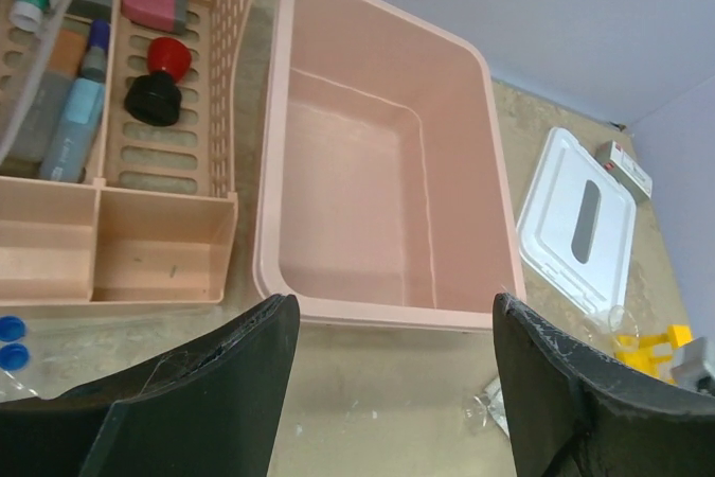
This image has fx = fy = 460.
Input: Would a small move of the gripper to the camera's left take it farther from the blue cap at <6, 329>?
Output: no
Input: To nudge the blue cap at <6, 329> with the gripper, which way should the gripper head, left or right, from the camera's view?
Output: left
